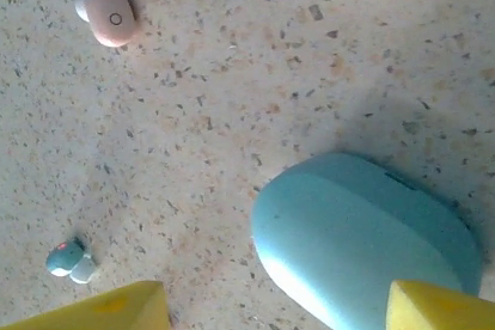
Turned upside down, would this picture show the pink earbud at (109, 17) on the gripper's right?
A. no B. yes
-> B. yes
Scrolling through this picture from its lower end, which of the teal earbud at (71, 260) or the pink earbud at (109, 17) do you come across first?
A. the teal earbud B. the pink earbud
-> A. the teal earbud
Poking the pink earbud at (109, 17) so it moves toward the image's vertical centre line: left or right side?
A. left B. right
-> A. left
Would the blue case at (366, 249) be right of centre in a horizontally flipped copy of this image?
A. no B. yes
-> A. no
